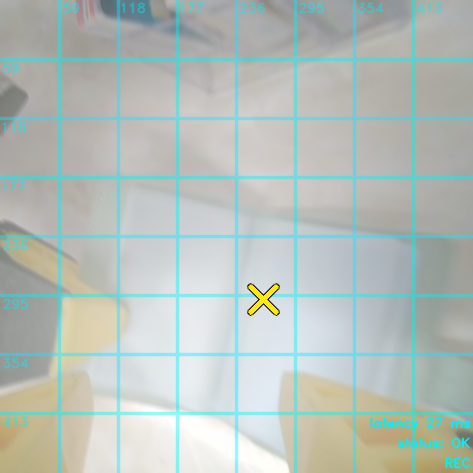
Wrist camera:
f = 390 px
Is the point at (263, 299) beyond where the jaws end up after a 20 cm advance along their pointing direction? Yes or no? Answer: no
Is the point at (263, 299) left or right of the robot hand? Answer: It's right for the point at (263, 299).
